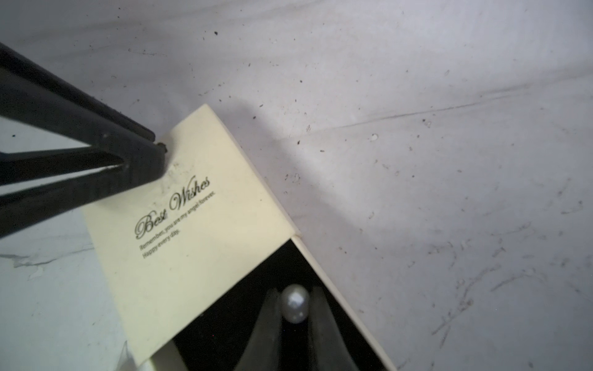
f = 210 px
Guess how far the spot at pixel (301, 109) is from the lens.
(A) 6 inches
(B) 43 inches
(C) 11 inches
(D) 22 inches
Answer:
(A) 6 inches
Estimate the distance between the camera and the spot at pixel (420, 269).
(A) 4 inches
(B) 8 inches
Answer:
(A) 4 inches
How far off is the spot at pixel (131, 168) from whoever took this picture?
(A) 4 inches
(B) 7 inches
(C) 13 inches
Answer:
(A) 4 inches
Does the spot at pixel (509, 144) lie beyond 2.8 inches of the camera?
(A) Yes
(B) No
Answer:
(A) Yes
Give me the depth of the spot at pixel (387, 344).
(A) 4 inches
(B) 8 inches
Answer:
(A) 4 inches
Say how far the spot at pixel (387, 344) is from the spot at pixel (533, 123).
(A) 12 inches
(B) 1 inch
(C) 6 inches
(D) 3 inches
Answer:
(C) 6 inches
